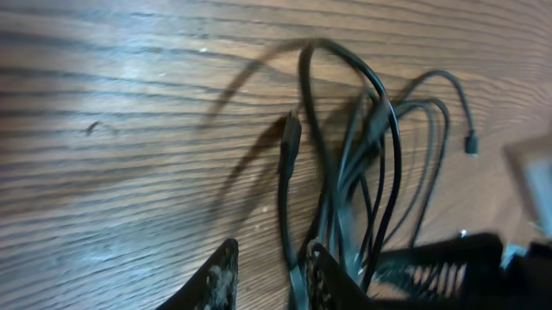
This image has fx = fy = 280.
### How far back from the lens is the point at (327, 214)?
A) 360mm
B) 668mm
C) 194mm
C

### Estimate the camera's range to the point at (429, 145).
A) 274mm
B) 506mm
A

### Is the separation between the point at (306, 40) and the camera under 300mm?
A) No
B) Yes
B

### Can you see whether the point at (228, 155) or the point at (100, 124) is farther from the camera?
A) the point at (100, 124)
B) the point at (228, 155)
B

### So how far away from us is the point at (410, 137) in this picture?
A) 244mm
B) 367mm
A

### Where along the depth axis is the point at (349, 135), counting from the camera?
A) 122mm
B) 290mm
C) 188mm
C

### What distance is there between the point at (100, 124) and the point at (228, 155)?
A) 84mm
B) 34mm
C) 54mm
C

